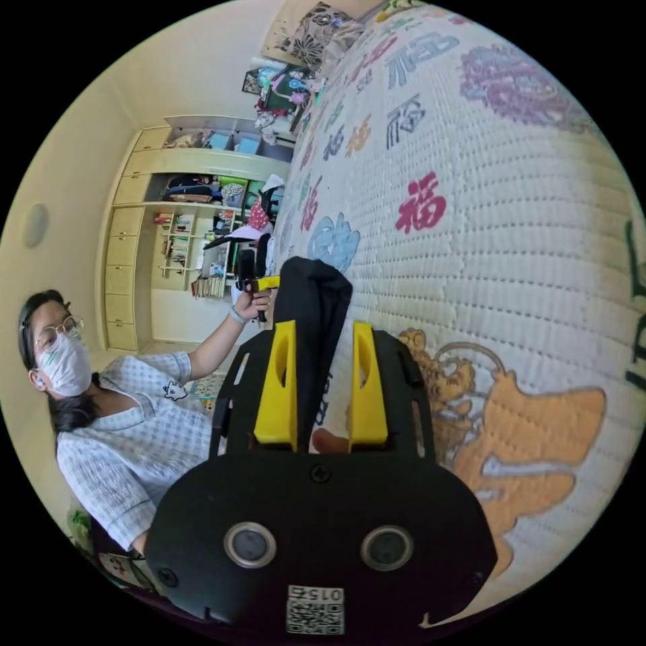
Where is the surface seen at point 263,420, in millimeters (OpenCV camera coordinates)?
(-22, 34, 64)

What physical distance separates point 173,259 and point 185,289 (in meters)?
0.47

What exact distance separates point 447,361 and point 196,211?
287.7cm

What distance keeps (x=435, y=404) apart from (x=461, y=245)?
0.08 m

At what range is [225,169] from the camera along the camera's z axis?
157.7 cm

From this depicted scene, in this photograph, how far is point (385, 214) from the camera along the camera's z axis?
0.13 m

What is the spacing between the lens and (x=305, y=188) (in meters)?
0.37

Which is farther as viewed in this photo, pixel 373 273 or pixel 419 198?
pixel 373 273

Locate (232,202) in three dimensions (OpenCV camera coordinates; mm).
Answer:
(-1097, -1512, 1836)

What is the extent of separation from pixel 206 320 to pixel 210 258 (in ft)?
2.93

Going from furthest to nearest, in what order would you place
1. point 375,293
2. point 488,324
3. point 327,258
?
1. point 327,258
2. point 375,293
3. point 488,324

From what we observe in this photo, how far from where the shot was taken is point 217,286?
6.890ft

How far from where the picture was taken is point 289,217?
1.731 ft

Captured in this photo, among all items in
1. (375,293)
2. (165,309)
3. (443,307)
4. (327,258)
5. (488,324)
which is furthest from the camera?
(165,309)

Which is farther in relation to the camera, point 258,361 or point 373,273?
point 373,273

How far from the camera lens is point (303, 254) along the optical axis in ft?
1.09

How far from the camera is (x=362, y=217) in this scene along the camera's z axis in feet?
0.53

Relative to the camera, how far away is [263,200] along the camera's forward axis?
109.4 centimetres

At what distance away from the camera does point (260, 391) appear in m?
0.07

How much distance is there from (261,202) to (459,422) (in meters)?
1.45

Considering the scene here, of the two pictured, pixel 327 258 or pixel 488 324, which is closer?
pixel 488 324

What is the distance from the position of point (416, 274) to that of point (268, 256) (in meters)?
0.77

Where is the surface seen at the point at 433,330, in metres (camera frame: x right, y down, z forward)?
(0.060, 0.001, 0.093)
